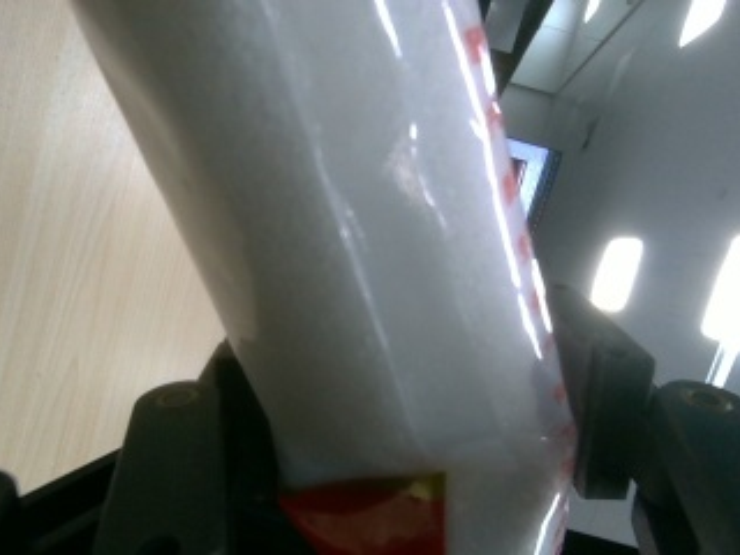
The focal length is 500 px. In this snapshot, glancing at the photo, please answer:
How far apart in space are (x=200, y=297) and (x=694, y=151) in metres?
3.25

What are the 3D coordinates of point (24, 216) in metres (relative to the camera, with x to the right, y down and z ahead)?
(-0.116, -0.021, 0.166)

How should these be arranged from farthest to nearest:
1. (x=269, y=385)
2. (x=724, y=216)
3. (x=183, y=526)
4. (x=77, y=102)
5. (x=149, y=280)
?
(x=724, y=216), (x=149, y=280), (x=77, y=102), (x=269, y=385), (x=183, y=526)

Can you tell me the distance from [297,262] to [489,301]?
0.03m

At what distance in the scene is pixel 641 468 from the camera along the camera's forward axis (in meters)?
0.07

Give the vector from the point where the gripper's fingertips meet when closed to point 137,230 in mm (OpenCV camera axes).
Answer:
(-120, -30, 129)

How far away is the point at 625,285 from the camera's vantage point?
3.00 metres

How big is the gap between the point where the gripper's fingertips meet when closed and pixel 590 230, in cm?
346.9

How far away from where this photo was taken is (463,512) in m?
0.07

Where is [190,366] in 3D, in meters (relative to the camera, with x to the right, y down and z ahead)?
(-0.127, 0.063, 0.354)

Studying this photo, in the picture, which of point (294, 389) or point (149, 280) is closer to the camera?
point (294, 389)

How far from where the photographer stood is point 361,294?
6.5 centimetres

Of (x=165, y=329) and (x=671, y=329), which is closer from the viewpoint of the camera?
(x=165, y=329)

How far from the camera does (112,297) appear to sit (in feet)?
0.77

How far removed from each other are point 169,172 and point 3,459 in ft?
0.60

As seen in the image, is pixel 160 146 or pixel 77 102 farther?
pixel 77 102

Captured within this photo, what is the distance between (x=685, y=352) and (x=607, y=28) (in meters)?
2.20

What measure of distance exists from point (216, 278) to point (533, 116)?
3738mm

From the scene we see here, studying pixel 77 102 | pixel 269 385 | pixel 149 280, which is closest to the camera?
pixel 269 385

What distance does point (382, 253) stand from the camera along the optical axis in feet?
0.21

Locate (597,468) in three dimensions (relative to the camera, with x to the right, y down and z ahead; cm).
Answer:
(3.4, 2.8, 7.4)

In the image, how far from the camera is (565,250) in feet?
11.17

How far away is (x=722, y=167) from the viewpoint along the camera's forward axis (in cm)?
270.1

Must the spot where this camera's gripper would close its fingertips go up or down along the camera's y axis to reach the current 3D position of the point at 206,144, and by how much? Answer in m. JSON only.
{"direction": "up", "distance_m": 0.022}

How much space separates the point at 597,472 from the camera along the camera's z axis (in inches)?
2.94

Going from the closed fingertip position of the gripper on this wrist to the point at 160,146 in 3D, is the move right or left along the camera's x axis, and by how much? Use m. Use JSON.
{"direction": "left", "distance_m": 0.033}

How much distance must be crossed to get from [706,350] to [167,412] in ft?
9.98
